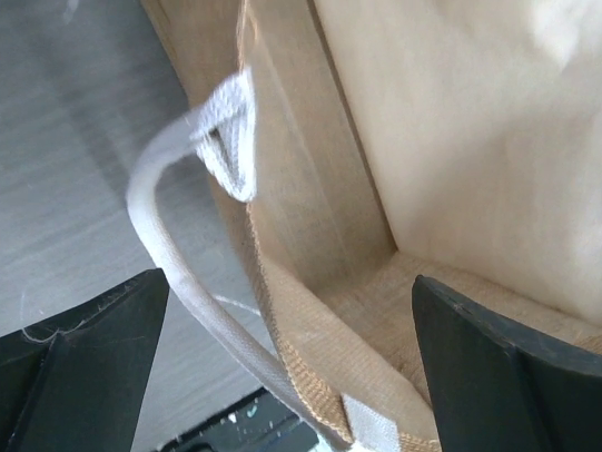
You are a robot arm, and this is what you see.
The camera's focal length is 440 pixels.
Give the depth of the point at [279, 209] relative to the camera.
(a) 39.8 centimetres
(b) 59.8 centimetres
a
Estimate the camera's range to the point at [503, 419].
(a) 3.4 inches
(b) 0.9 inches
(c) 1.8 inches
a
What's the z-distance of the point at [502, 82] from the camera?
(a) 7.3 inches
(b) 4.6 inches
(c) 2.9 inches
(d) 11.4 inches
d
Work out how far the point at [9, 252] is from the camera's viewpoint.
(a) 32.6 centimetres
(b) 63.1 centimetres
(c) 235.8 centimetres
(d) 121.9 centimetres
a
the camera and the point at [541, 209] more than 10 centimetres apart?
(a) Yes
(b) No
a
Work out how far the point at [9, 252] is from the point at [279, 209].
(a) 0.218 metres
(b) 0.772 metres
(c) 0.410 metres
a
